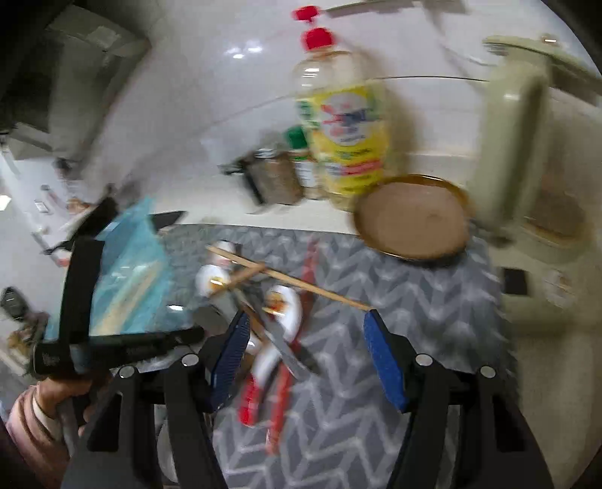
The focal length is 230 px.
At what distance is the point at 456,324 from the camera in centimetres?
15.9

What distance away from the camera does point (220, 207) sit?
439 mm

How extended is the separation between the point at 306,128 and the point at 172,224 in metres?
0.37

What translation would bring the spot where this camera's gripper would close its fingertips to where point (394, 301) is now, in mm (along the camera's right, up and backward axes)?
(78, -4, -67)

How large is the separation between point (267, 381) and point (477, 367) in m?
0.18

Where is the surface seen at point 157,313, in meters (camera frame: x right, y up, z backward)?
(-0.225, -0.085, -0.286)

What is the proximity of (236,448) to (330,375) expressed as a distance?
109 millimetres

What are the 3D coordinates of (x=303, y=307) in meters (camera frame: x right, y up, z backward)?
(-0.004, -0.050, -0.225)

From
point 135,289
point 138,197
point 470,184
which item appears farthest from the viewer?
point 138,197

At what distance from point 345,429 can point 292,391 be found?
0.06 metres

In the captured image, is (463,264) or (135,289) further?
(135,289)

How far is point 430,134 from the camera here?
0.25 metres

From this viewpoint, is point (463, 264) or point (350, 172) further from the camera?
point (350, 172)

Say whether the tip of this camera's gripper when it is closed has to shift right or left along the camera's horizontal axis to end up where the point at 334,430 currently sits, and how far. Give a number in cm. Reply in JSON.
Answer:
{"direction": "right", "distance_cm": 1.9}

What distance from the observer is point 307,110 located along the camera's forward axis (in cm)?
21.3

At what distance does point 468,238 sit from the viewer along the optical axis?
0.14 meters

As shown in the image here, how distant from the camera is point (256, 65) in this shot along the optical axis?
0.841ft

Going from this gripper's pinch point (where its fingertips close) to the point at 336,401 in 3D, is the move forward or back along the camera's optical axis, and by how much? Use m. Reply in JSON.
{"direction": "forward", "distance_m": 0.025}

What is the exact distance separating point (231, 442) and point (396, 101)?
0.42 metres

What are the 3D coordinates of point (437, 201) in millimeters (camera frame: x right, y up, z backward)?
(153, 66, -237)

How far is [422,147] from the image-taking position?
273mm

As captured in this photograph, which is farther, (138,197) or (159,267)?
(138,197)

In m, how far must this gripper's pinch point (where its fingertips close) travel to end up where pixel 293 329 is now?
0.09

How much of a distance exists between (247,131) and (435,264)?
371 millimetres

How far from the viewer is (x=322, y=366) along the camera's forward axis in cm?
17.8

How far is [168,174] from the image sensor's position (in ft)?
1.83

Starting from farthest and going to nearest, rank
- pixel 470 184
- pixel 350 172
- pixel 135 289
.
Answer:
pixel 135 289, pixel 350 172, pixel 470 184
